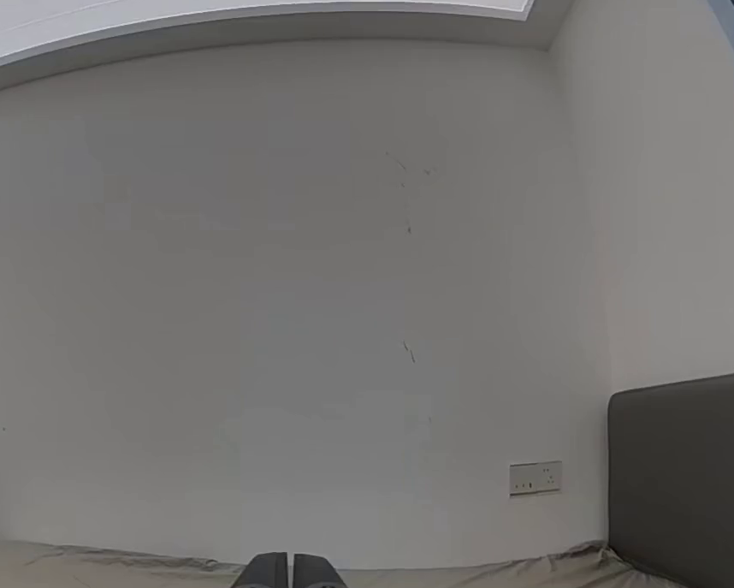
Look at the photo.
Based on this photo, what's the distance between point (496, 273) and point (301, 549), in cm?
104 cm.
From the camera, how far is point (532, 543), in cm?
133 cm.
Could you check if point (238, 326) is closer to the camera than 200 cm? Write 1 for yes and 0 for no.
1
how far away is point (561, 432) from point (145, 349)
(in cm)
133 cm.
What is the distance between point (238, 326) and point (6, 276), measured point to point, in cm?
92 cm.
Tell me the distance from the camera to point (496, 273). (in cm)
154 cm.
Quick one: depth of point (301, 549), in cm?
128 cm.
